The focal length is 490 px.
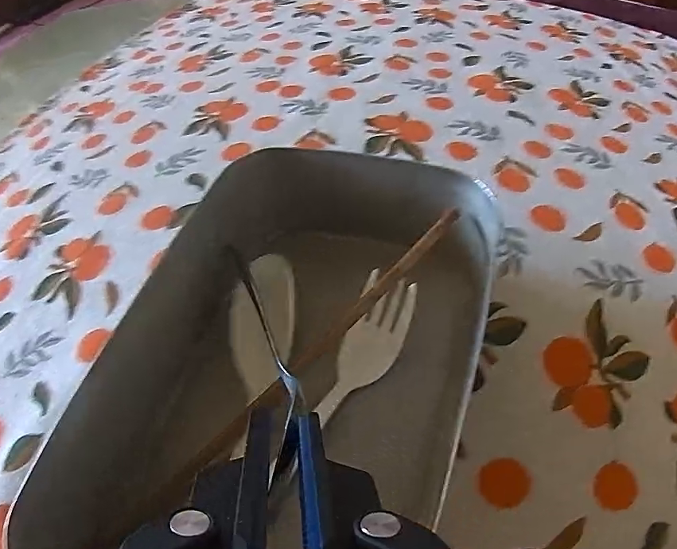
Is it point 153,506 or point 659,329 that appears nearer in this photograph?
point 153,506

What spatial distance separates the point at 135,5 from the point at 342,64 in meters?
0.489

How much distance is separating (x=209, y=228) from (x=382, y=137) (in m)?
0.156

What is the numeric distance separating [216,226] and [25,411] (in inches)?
5.26

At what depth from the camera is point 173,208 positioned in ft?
0.947

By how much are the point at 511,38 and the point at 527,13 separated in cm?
9.9

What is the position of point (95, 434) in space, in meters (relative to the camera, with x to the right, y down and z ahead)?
(-0.085, 0.057, 0.152)

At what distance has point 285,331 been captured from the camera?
21.1 centimetres

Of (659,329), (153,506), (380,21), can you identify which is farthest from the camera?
(380,21)

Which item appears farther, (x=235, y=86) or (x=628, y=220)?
(x=235, y=86)

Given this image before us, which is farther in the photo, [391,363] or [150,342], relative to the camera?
[391,363]

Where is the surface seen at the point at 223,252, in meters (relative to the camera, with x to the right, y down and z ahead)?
(-0.053, -0.011, 0.224)

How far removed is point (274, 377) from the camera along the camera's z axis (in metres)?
0.199

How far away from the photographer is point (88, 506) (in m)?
0.147

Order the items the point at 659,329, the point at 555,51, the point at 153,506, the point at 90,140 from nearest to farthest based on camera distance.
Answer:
the point at 153,506
the point at 659,329
the point at 90,140
the point at 555,51

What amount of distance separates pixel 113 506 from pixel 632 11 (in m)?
1.189

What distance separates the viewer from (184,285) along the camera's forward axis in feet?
0.645

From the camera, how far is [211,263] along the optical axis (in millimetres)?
216

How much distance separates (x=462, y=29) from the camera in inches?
17.55

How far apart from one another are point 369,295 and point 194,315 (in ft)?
0.253

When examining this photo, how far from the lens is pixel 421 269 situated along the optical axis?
235 mm

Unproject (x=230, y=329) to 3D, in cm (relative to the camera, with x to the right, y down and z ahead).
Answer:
(-5.0, 2.5, 22.1)

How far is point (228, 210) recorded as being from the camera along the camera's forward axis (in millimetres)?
221
